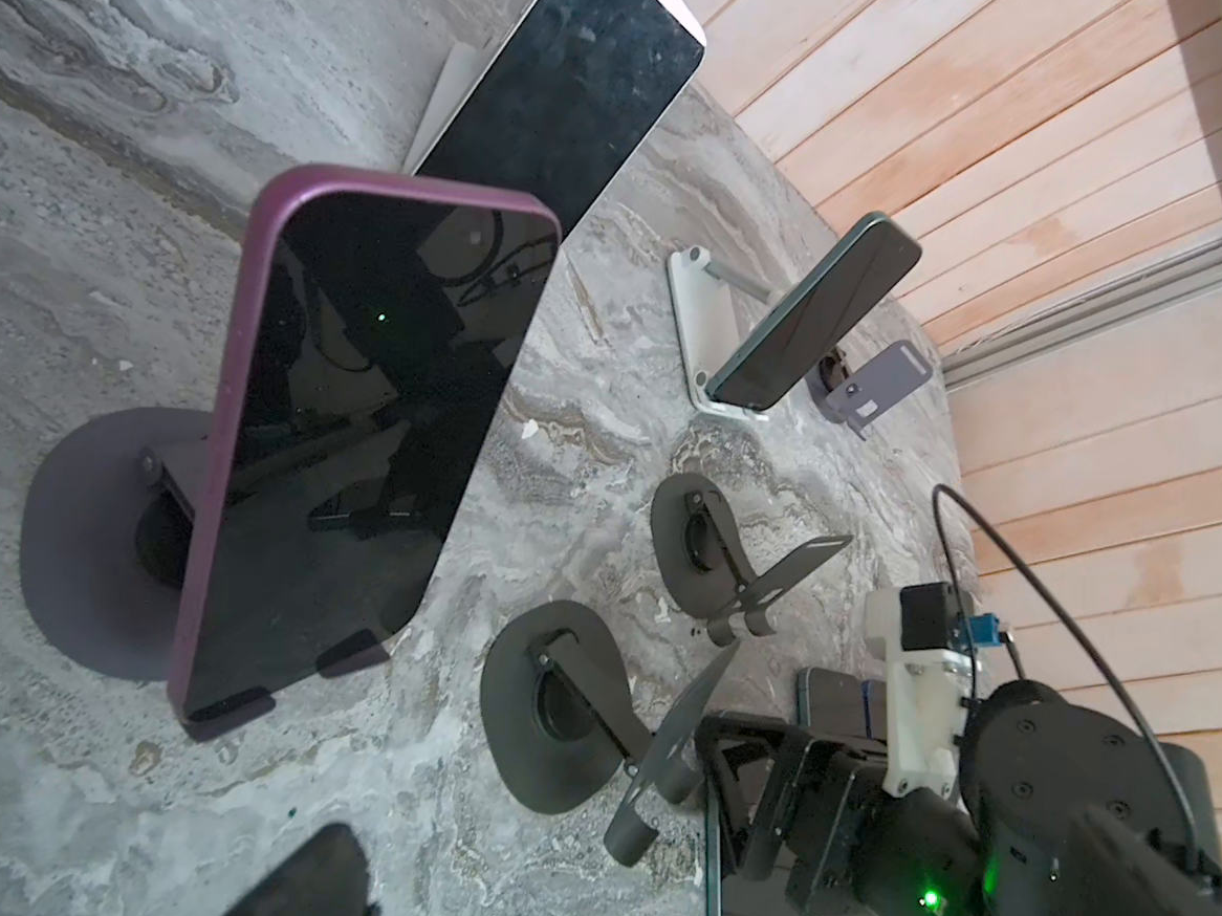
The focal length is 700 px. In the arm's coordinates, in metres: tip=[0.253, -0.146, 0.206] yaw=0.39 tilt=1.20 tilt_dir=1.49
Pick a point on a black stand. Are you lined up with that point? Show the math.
Black stand: pixel (85, 555)
Going straight down, the gripper lands at: (192, 877)
Error right in the picture ~ -0.052 m
Error up in the picture ~ 0.078 m
Picture right, in the arm's axes = (cos(yaw), sin(yaw)) = (cos(0.39), sin(0.39)) = (0.925, 0.380)
Picture up, in the arm's axes = (-sin(yaw), cos(yaw)) = (-0.380, 0.925)
Move = error right * picture right + error up * picture up = -0.052 * (0.925, 0.380) + 0.078 * (-0.380, 0.925) = (-0.078, 0.052) m
New position = tip + move = (0.253, -0.146) + (-0.078, 0.052) = (0.175, -0.094) m
Distance to move = sqrt((-0.078)**2 + 0.052**2) = 0.094 m
Lined up (within 0.02 m)? 0.094 >= 0.02, so no
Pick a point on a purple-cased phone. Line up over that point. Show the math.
Purple-cased phone: pixel (357, 446)
Going straight down, the gripper lands at: (192, 877)
Error right in the picture ~ -0.024 m, after correcting for the viewing angle (in raw pixels, the point is right of the landing spot)
Error up in the picture ~ 0.083 m
Picture right, in the arm's axes = (cos(yaw), sin(yaw)) = (cos(0.39), sin(0.39)) = (0.925, 0.380)
Picture up, in the arm's axes = (-sin(yaw), cos(yaw)) = (-0.380, 0.925)
Move = error right * picture right + error up * picture up = -0.024 * (0.925, 0.380) + 0.083 * (-0.380, 0.925) = (-0.054, 0.068) m
New position = tip + move = (0.253, -0.146) + (-0.054, 0.068) = (0.199, -0.078) m
Distance to move = sqrt((-0.054)**2 + 0.068**2) = 0.087 m
Lined up already (within 0.02 m)? 0.087 >= 0.02, so no
